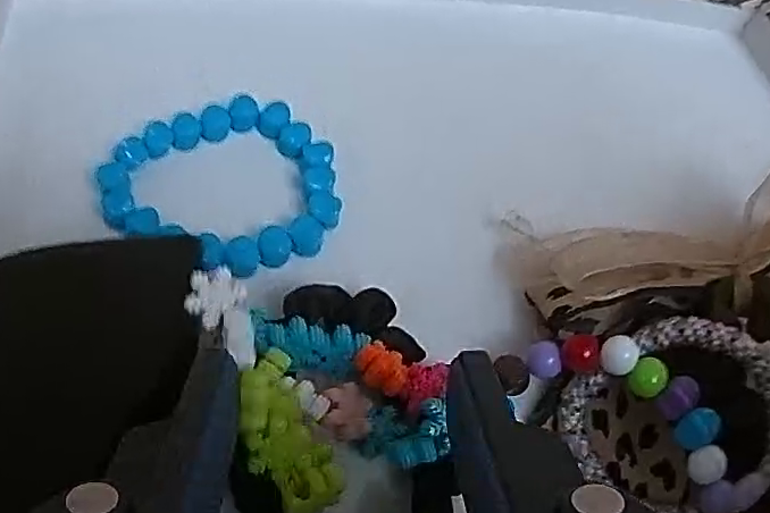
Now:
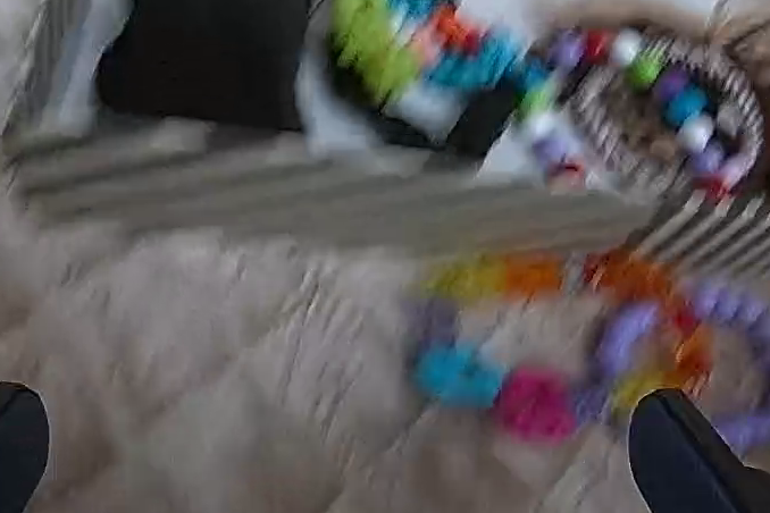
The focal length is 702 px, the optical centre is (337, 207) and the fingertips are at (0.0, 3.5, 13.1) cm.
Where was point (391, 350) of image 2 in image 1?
out of view
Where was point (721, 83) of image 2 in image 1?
[750, 364]
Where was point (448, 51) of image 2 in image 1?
[381, 410]
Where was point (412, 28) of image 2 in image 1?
[331, 391]
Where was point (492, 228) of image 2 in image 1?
out of view
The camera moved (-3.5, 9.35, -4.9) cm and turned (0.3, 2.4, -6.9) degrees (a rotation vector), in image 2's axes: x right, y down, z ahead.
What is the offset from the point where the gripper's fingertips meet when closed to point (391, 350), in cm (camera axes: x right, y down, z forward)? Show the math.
In image 1: out of view, so can't triangulate
Depth by eye ≈ 15.4 cm
Right of the camera = (x - centre x) × depth / focal length = (391 - 337) × 15.4 / 702 = 1.2 cm
Down from the camera = (y - centre y) × depth / focal length = (350 - 207) × 15.4 / 702 = 3.1 cm
From the fingertips = (right, down, depth) - fingertips = (1.2, 3.1, 15.4) - (0.0, 3.5, 13.1) = (1.2, -0.4, 2.3) cm
Would closing now pinch that exact spot? no
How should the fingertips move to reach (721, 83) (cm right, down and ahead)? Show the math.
In image 1: (750, 364)
Lens distortion: too large to triangulate
Depth by eye ≈ 20.3 cm
Right of the camera ≈ 12.6 cm
Down from the camera ≈ -4.1 cm
From the fingertips = (right, down, depth) - fingertips = (12.6, -4.1, 20.3) - (0.0, 3.5, 13.1) = (12.6, -7.6, 7.2) cm
Would closing now pinch that exact spot? no
